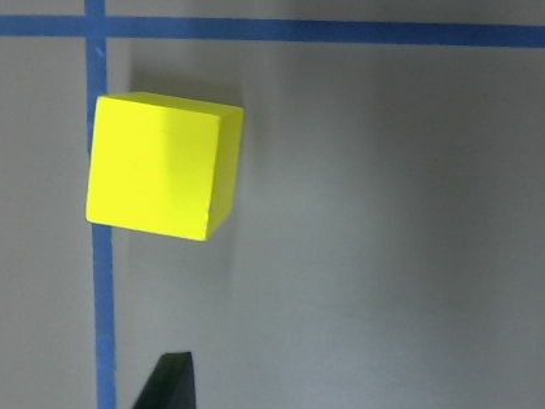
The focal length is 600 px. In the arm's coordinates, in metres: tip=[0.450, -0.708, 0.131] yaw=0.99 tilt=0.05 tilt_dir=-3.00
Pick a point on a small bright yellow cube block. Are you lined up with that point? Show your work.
Small bright yellow cube block: at (163, 154)
Spot straight below the gripper: (364, 247)
Gap right in the picture ≈ -0.079 m
Gap up in the picture ≈ 0.051 m
Picture right, in the arm's axes = (cos(yaw), sin(yaw)) = (cos(0.99), sin(0.99)) = (0.549, 0.836)
Picture up, in the arm's axes = (-sin(yaw), cos(yaw)) = (-0.836, 0.549)
Move = gap right × picture right + gap up × picture up = -0.079 × (0.549, 0.836) + 0.051 × (-0.836, 0.549) = (-0.086, -0.038) m
Target = tip + move = (0.450, -0.708) + (-0.086, -0.038) = (0.364, -0.746) m
Distance to move = √((-0.086)² + (-0.038)²) = 0.094 m
Lined up (within 0.02 m)? 0.094 ≥ 0.02, so no
